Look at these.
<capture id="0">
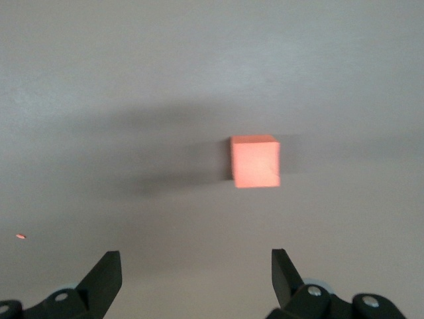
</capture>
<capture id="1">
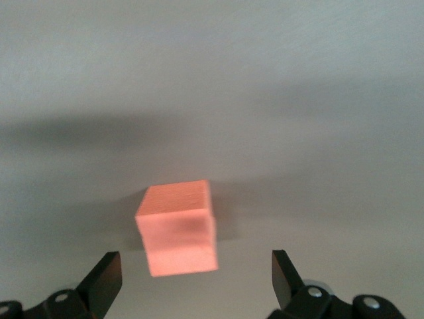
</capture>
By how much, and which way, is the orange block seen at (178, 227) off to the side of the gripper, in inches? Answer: 0.7 inches to the left or so.
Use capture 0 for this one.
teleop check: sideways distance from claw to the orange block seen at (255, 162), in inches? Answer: Best guess: 2.8 inches to the right.
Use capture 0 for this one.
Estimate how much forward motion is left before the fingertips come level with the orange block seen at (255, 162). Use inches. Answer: About 7.6 inches along the axis.
